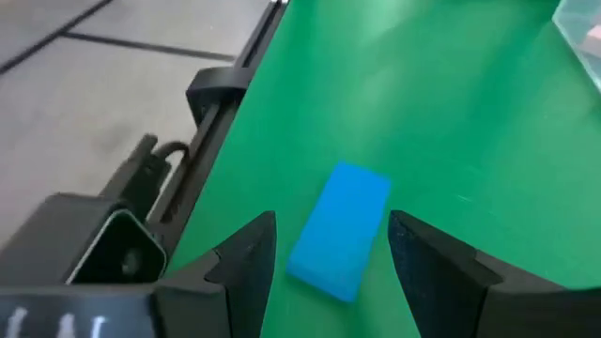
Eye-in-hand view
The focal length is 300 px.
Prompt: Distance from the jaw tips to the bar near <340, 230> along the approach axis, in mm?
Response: That'd be 18mm.

